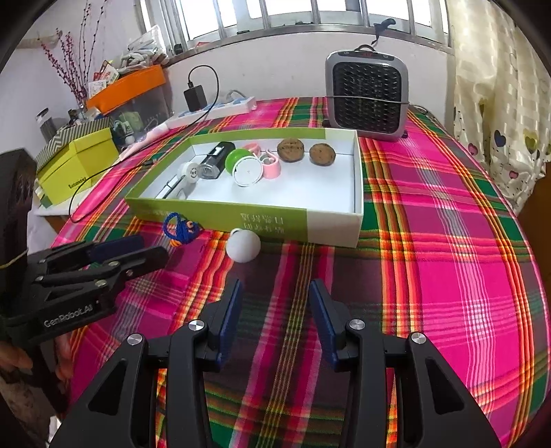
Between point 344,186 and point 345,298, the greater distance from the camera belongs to point 344,186.
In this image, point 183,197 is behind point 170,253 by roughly 2 inches.
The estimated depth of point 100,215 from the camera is 10 inches.
